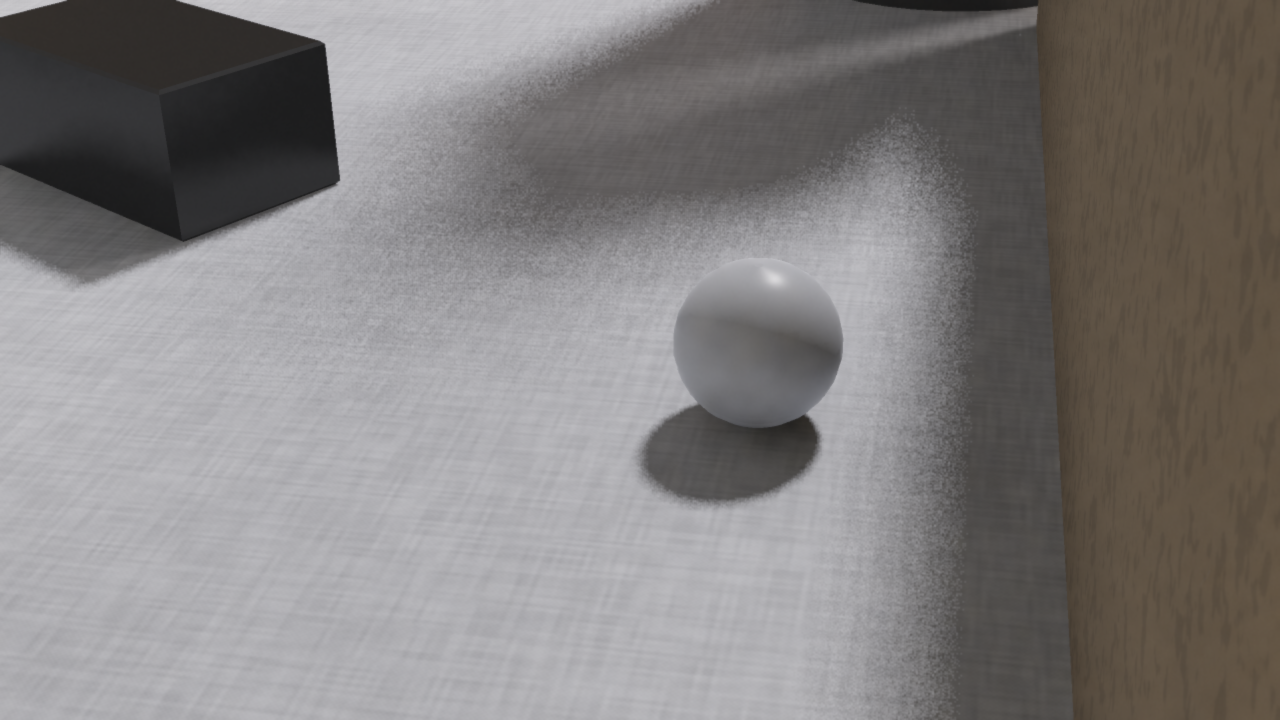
When the point at (398, 313) and the ball @ (758, 342) are compared by distance to the camera, the closer is the ball @ (758, 342).
As far as I can tell, the point at (181, 239) is 32 cm from the camera.
In camera coordinates, the point at (236, 183) has a depth of 33 cm.
The estimated depth of the point at (35, 1) from the camera is 47 cm.
